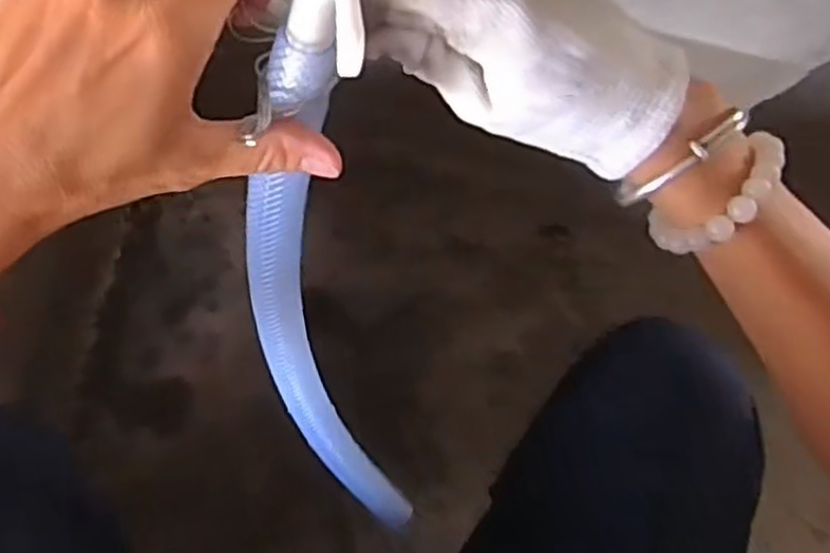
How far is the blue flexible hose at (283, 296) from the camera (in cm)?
38.9
